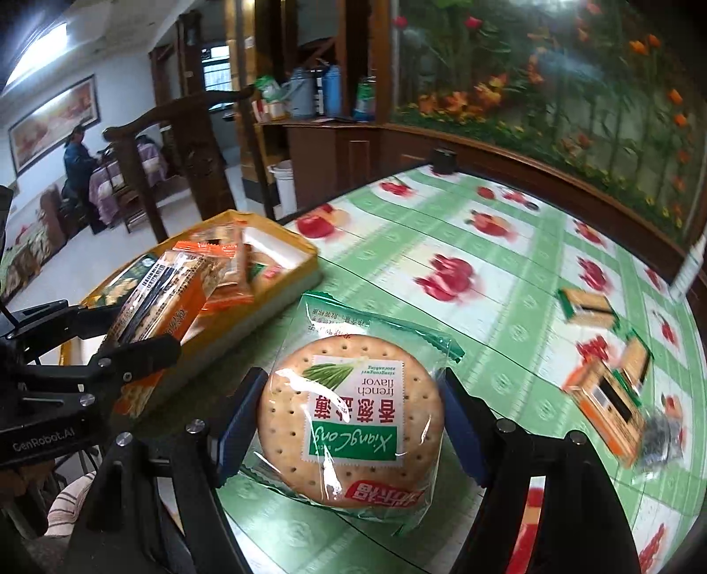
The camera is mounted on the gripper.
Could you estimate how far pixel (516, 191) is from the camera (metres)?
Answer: 0.518 metres from the camera.
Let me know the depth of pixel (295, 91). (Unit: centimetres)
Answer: I'd estimate 126.7 centimetres.
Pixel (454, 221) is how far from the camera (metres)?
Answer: Close to 0.403 metres.
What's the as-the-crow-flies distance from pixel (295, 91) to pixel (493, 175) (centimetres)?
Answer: Roughly 122.1 centimetres.
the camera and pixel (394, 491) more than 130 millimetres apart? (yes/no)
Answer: No
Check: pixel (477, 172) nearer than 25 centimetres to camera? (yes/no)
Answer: No
